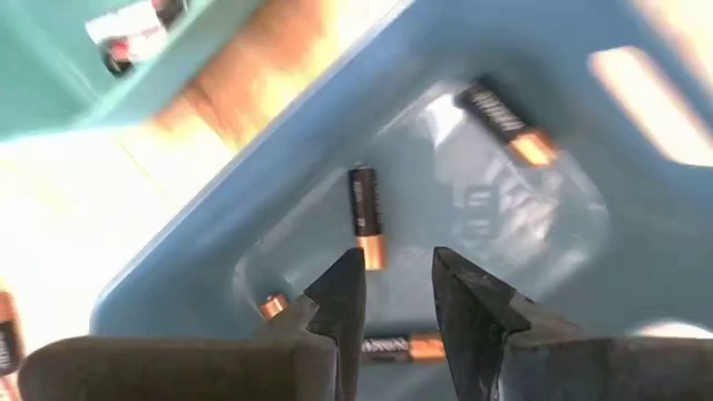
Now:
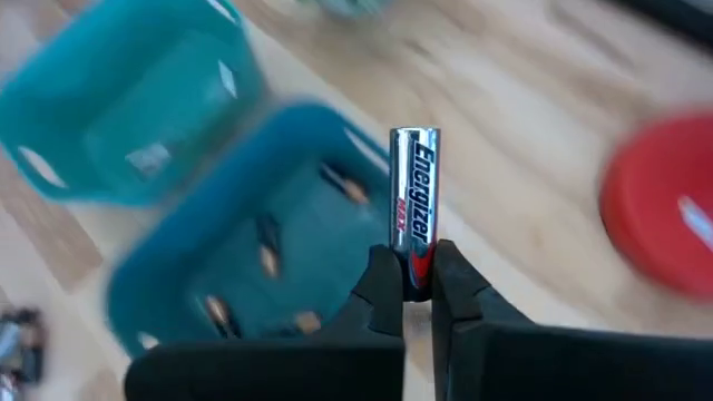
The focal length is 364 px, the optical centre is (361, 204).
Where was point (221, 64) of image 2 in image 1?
out of view
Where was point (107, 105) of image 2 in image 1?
out of view
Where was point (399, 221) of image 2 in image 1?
moved
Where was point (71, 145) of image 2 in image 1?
out of view
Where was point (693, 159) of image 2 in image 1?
out of view
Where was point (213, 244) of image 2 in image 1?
[268, 211]
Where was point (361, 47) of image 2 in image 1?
out of view
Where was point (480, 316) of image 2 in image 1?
on the gripper
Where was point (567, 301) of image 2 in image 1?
out of view
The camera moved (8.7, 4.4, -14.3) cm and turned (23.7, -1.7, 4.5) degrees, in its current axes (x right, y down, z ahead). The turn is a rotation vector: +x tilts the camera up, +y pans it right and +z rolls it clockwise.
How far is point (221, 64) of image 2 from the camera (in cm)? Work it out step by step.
In image 1: out of view, so can't triangulate
Depth by eye ≈ 37.4 cm
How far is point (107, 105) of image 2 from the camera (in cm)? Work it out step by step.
In image 1: out of view, so can't triangulate
Depth by eye ≈ 36.2 cm
